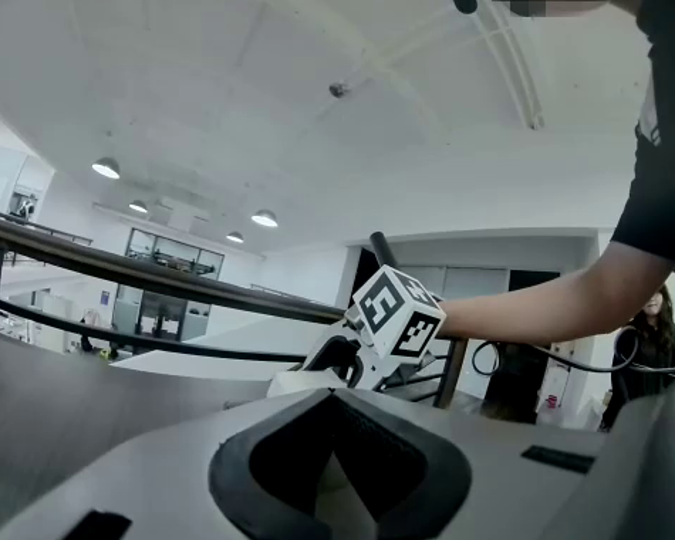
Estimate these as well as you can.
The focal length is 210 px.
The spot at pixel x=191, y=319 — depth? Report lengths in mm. 6928 mm
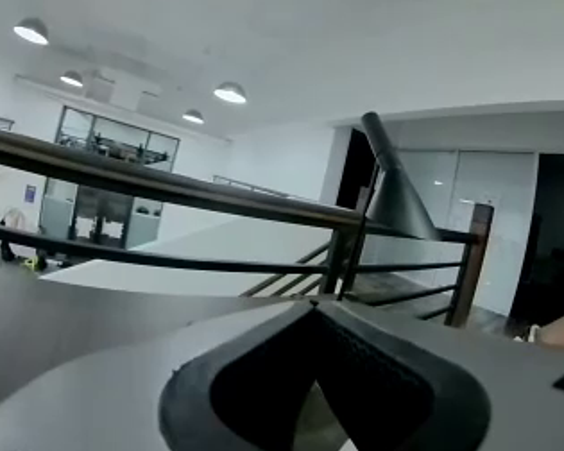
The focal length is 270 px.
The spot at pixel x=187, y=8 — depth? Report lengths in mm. 3364 mm
